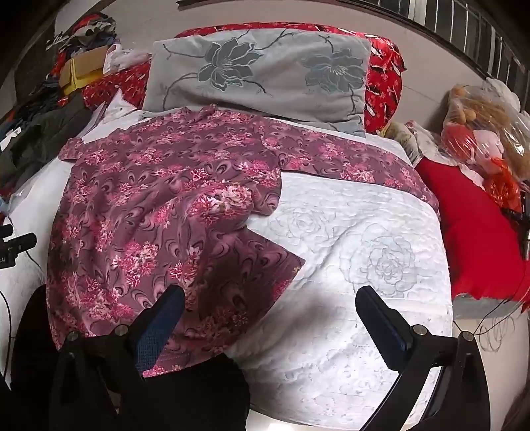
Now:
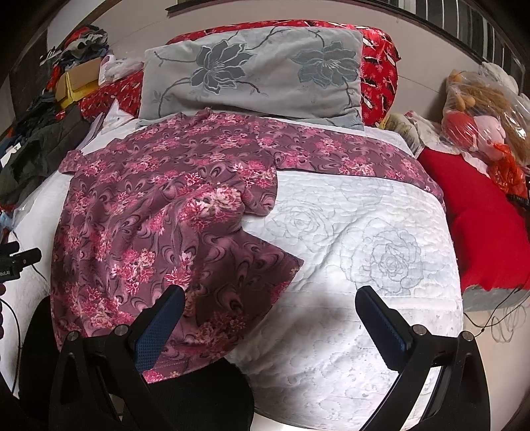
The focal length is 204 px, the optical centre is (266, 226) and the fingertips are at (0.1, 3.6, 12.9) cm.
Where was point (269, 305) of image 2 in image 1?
[271, 302]
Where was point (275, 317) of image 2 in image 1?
[276, 313]
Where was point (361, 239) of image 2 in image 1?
[360, 242]
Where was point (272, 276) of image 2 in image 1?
[275, 273]
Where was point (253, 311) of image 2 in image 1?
[256, 306]
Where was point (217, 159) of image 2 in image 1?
[222, 157]
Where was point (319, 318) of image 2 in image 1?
[318, 315]
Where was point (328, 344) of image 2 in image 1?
[325, 341]
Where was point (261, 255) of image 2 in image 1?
[265, 253]
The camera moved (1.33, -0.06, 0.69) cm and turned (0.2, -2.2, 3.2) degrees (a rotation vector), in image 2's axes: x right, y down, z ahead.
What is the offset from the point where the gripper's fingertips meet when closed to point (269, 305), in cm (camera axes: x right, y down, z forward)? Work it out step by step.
In image 1: (271, 302)
Lens distortion: small
With the camera's turn undone = (271, 302) rotated by (-0.2, 2.2, -3.2) degrees = (283, 302)
Disparity in x = 283 − 269 = 14 px
Pixels from centre = 283 − 266 = 17 px
Depth = (focal length × move right − pixels from centre × move ahead) / disparity = (204 × 1.33 − 17 × 0.69) / 14 = (271.32 − 11.73) / 14 = 259.59 / 14 = 18.5 cm
Right of the camera ≈ 0.2 cm
Down from the camera ≈ 7.6 cm
Offset = (right, down, depth) − fingertips = (0.2, 7.6, 18.5) − (0.1, 3.6, 12.9) = (0.1, 4.0, 5.6) cm
Would the fingertips close on that exact spot? no
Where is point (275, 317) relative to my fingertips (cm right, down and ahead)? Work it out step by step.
In image 1: (276, 313)
Lens distortion: small
With the camera's turn undone = (276, 313) rotated by (-0.2, 2.2, -3.2) degrees = (289, 313)
Disparity in x = 289 − 275 = 14 px
Pixels from centre = 289 − 266 = 23 px
Depth = (focal length × move right − pixels from centre × move ahead) / disparity = (204 × 1.33 − 23 × 0.69) / 14 = (271.32 − 15.87) / 14 = 255.45 / 14 = 18.2 cm
Right of the camera ≈ 0.9 cm
Down from the camera ≈ 8.7 cm
Offset = (right, down, depth) − fingertips = (0.9, 8.7, 18.2) − (0.1, 3.6, 12.9) = (0.8, 5.1, 5.3) cm
Would the fingertips close on that exact spot? no
